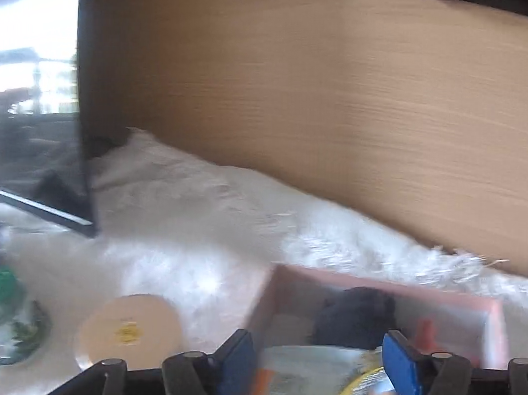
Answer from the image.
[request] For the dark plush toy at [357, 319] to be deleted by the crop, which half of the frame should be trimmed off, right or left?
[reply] right
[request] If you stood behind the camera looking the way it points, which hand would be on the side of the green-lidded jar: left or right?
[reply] left
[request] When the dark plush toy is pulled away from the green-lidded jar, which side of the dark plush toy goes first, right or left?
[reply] right
